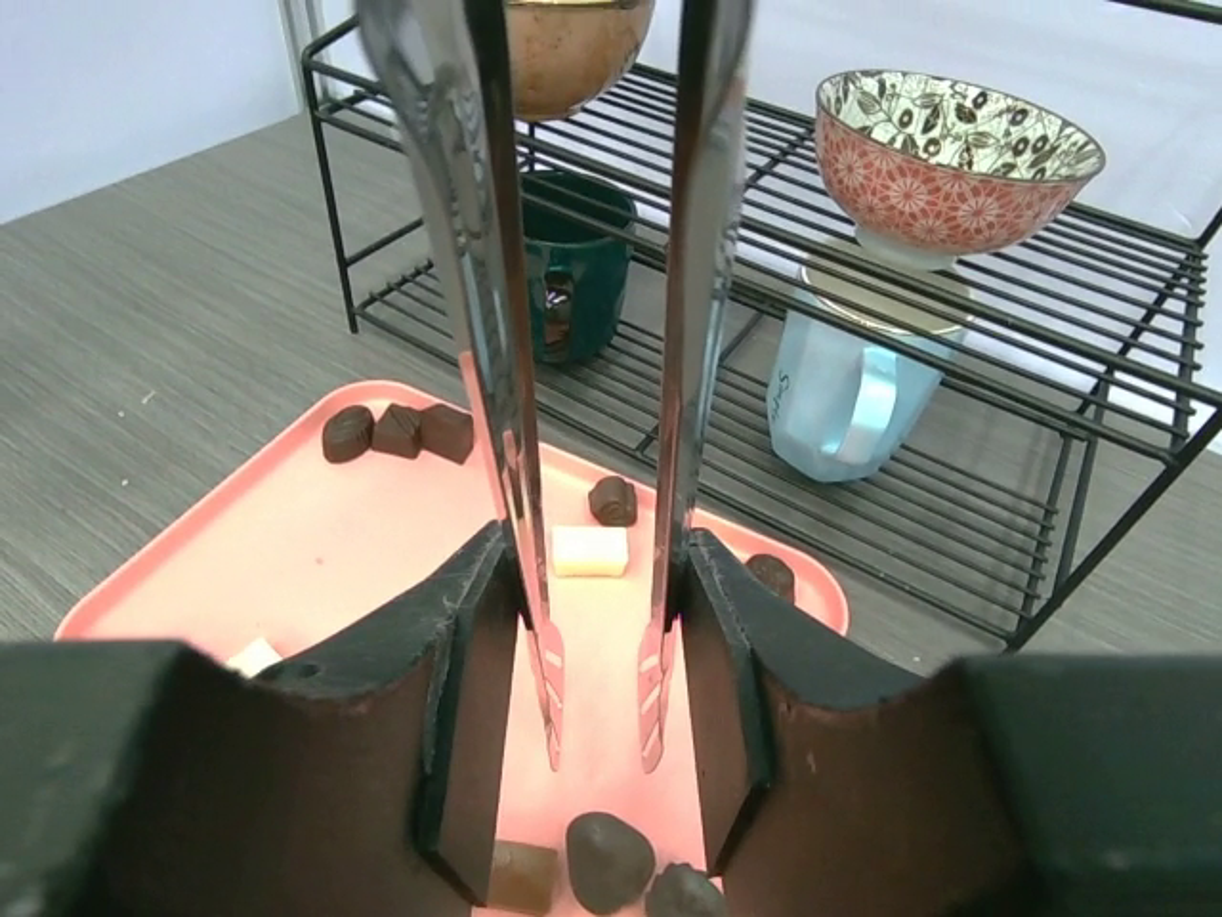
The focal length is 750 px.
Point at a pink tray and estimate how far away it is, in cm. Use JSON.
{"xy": [281, 554], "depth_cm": 35.9}
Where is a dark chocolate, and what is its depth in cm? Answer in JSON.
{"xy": [608, 854], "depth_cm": 25.9}
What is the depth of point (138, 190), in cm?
58.8
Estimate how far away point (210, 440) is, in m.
0.41
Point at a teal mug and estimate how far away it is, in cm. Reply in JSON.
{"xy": [579, 262], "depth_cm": 40.0}
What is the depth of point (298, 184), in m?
0.61
